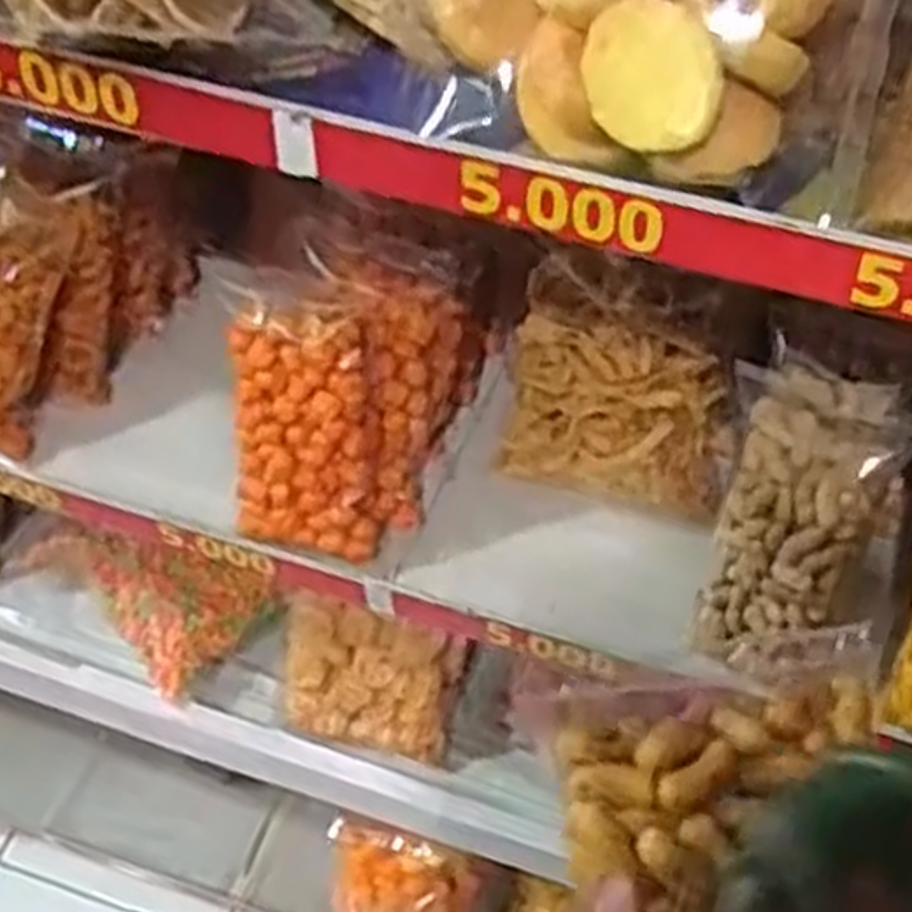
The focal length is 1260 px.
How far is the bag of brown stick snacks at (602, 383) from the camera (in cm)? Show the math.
Edge pixels: (510, 352), (735, 409)
Real size ≈ 13.0 cm
Apparent size = sqrt((735 - 510)^2 + (409 - 352)^2) = 232 px
Depth = focal length * real size / apparent size = 1260 * 13.0 / 232 = 70.6 cm
